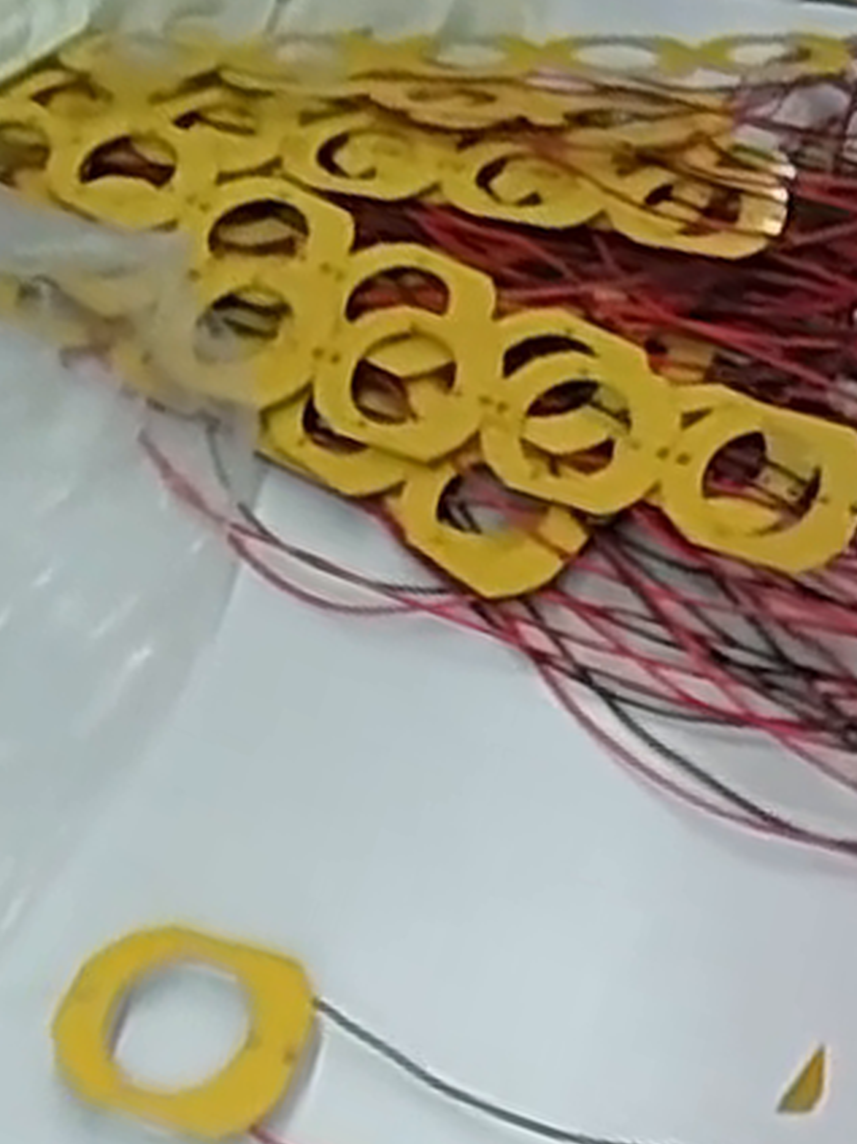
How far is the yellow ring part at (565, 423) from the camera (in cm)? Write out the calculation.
Opposite edges: (493, 390), (668, 449)
Real span ≈ 3.7 cm
Apparent span = √((668 - 493)² + (449 - 390)²) = 185 px
Focal length ≈ 1810 px
Depth = focal length × real span / apparent span = 1810 × 3.7 / 185 = 36.2 cm
